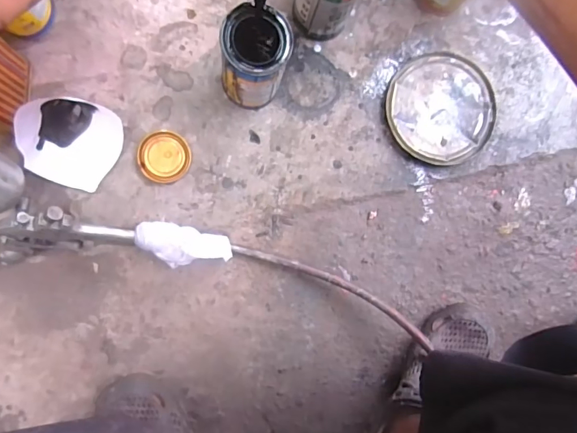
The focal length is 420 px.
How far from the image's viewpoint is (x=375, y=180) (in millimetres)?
588

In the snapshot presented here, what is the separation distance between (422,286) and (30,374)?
53.8 cm

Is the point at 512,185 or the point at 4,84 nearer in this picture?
the point at 4,84

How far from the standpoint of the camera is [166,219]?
0.555 meters

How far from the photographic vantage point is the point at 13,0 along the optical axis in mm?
213

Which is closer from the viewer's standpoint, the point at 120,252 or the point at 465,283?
the point at 120,252

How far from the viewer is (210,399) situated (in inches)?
22.37

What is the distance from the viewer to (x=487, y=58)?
0.606 m

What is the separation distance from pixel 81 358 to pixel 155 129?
0.312 m

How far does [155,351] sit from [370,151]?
1.302 ft

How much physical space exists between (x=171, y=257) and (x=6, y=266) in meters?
0.201

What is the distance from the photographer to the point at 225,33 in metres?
0.445

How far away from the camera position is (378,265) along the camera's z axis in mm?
595

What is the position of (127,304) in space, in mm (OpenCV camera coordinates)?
(-211, 117, 558)

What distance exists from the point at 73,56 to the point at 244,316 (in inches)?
15.82

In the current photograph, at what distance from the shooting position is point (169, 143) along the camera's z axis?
551mm

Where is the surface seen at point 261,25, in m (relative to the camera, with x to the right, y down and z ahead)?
(-0.031, -0.222, 0.507)

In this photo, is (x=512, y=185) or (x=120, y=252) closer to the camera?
(x=120, y=252)

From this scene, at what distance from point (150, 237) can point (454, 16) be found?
0.515m

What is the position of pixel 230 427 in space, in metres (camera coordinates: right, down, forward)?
(-0.079, 0.290, 0.572)

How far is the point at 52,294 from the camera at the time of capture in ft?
1.770
